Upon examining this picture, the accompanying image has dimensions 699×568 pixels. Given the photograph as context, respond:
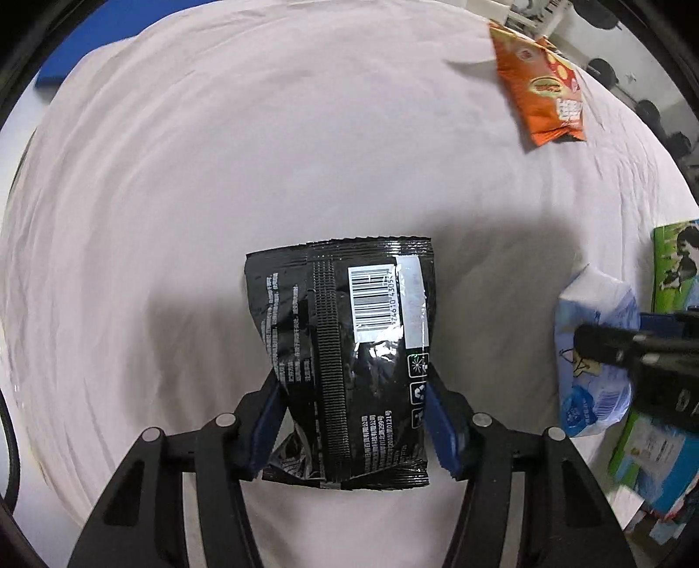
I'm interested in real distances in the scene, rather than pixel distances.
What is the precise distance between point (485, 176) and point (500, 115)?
4.0cm

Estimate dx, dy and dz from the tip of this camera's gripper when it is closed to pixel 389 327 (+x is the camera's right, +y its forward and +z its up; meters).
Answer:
(0.013, -0.043, 0.025)

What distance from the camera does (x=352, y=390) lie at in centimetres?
8.7

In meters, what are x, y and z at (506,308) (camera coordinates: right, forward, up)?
(0.060, 0.092, -0.004)

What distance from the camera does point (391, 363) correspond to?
8.7 cm

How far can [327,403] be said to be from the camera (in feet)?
0.29

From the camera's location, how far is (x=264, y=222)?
0.329 feet

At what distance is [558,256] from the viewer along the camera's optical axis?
91mm

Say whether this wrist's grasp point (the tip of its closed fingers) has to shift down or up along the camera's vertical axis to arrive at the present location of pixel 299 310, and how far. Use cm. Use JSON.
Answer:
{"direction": "up", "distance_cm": 3.0}

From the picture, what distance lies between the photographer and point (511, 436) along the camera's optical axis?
64mm

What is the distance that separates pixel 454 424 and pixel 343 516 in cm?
8.3

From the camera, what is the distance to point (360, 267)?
0.286 feet

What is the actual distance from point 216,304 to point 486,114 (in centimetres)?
15.0

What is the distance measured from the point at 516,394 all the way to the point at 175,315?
15.2cm

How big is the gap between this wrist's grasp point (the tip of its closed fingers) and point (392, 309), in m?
0.06

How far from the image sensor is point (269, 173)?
0.330ft

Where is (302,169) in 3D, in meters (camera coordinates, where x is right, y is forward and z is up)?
(-0.020, 0.100, 0.053)

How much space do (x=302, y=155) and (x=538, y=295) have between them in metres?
0.12

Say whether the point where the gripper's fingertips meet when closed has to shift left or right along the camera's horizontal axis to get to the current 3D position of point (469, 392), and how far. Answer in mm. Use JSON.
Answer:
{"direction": "right", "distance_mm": 47}

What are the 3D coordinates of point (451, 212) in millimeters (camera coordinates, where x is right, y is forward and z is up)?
(39, 96, 33)

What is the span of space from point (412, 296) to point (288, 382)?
5.2 centimetres

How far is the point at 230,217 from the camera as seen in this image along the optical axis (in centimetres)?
10.1
